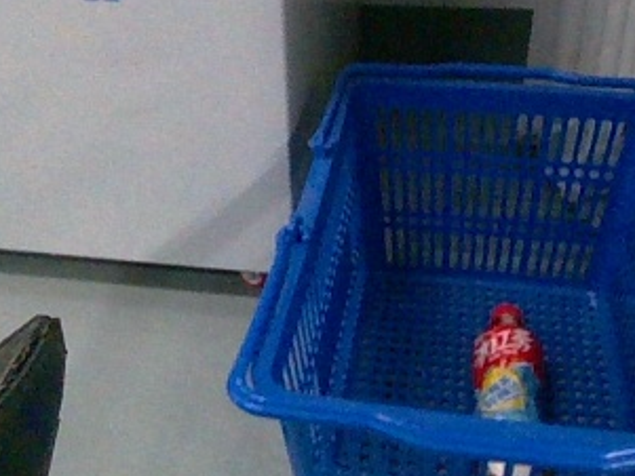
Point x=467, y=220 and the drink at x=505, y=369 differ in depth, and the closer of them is the drink at x=505, y=369.
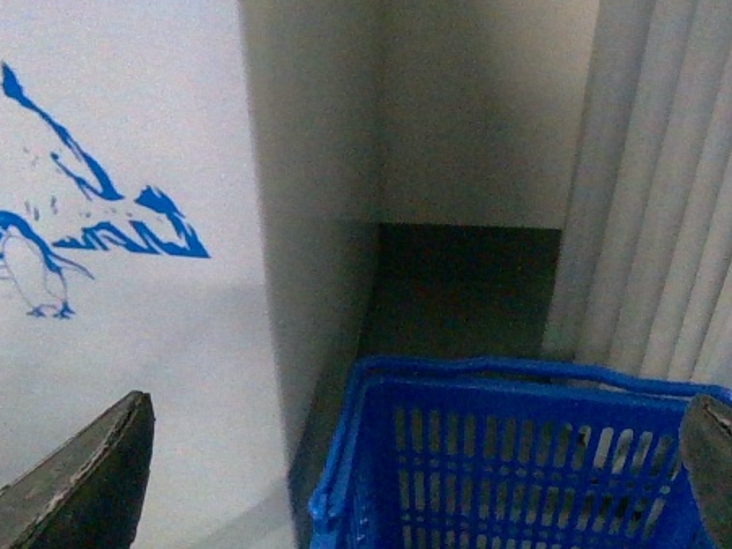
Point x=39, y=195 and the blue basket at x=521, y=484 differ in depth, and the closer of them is point x=39, y=195.
